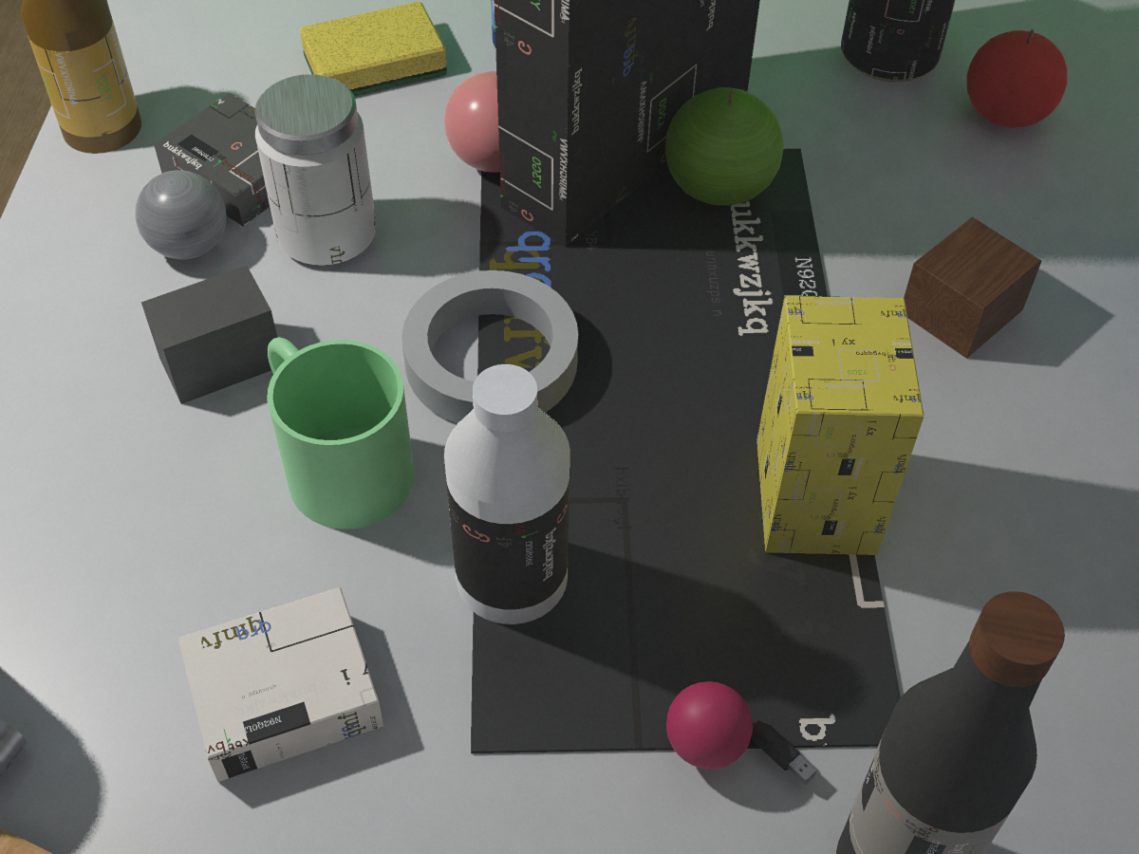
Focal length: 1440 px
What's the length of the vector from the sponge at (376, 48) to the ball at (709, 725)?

Roughly 576mm

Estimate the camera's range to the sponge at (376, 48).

Roughly 1036mm

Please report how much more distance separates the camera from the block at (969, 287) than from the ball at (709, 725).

Roughly 176mm

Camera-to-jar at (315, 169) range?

Roughly 866mm

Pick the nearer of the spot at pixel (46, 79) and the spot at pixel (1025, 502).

The spot at pixel (1025, 502)

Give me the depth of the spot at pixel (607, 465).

Roughly 840mm

